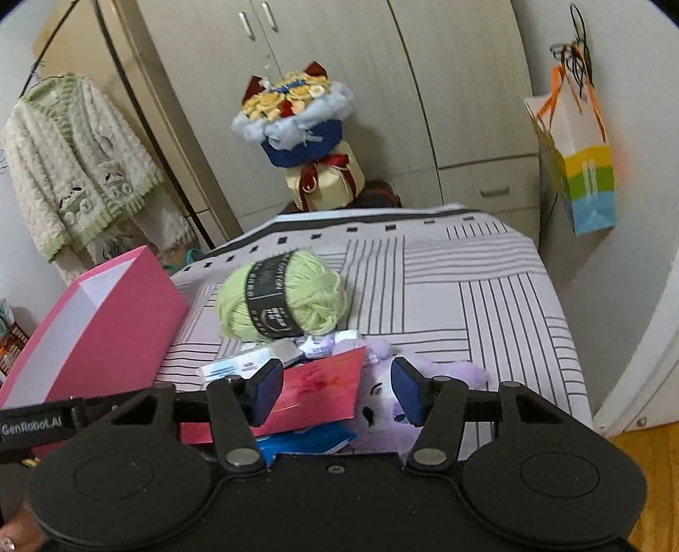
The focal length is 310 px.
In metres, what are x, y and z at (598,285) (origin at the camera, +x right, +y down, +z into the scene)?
(0.626, -0.020, 0.560)

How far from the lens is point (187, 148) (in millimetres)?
1061

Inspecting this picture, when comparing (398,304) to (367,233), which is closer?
(398,304)

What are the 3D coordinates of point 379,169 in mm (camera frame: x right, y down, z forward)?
(133, -381, 912)

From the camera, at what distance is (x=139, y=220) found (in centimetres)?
110.9

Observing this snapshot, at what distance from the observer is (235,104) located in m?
0.810

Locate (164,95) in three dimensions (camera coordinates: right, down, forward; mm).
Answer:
(-669, -772, 915)

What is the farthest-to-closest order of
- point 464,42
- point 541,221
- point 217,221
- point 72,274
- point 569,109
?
point 217,221 > point 541,221 > point 72,274 > point 464,42 > point 569,109

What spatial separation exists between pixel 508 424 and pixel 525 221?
43.99 inches

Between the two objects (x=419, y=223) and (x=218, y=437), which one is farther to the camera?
(x=419, y=223)

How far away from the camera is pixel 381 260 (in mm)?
357

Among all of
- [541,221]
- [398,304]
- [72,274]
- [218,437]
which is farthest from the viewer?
[541,221]

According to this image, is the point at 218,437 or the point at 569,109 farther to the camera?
the point at 569,109

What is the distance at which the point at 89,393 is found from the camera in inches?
8.84

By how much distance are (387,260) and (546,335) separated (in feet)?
0.632

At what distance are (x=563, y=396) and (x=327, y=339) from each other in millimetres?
195

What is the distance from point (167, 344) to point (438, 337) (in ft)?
1.042

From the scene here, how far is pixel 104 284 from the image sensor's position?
15.60 inches

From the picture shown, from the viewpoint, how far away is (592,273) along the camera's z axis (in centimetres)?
59.0

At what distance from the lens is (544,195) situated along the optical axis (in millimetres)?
870

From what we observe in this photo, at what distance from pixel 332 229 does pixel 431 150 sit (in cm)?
58.9

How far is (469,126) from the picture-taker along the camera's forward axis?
771 millimetres

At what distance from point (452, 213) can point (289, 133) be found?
38.9 centimetres
